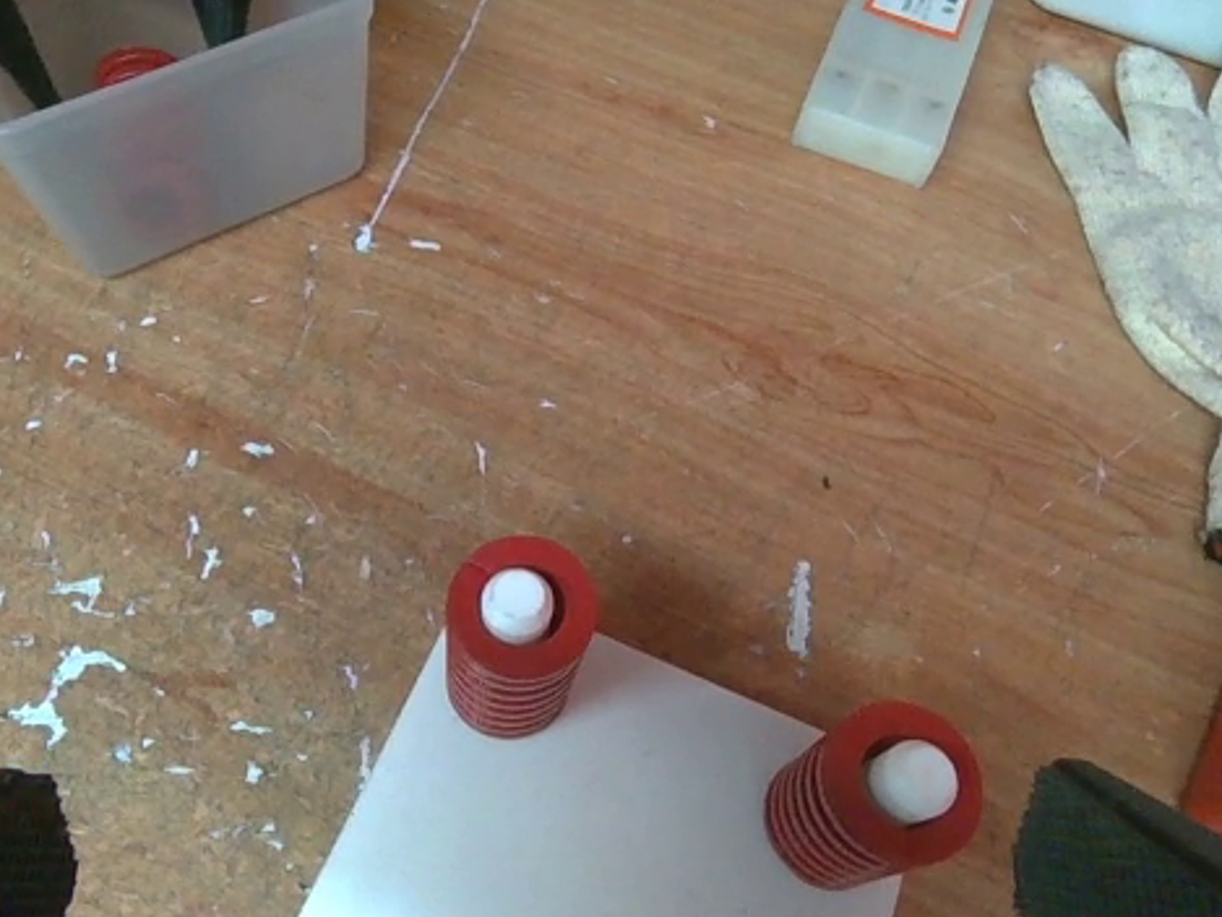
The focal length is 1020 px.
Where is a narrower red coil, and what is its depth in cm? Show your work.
Position in the image: (509, 691)
Edge pixels: (449, 638), (592, 638)
Size in the image = 592 - 449 = 143 px
True size: about 2.7 cm
Depth = focal length * true size / size in the image = 1020 * 2.7 / 143 = 19.3 cm
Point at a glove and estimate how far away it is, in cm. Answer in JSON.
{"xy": [1181, 196], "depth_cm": 33.8}
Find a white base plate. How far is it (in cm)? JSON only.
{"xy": [561, 910], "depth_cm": 22.1}
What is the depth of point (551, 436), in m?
0.291
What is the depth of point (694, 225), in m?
0.329
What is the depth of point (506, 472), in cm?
28.5
